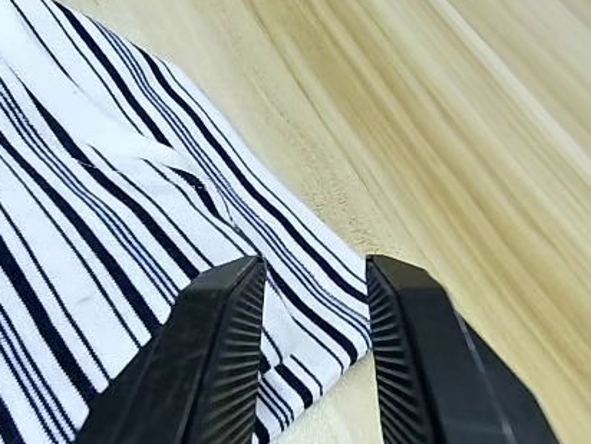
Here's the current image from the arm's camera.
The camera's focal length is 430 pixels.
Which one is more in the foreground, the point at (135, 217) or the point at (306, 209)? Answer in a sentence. The point at (135, 217) is the nearer one.
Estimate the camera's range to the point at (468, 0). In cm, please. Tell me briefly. Estimated at 31.3 centimetres.
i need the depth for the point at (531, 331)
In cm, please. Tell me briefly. Somewhere near 17.0 centimetres.
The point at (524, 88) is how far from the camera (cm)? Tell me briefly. 27.1 centimetres from the camera.
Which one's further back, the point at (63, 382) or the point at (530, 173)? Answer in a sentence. The point at (530, 173) is the farther one.
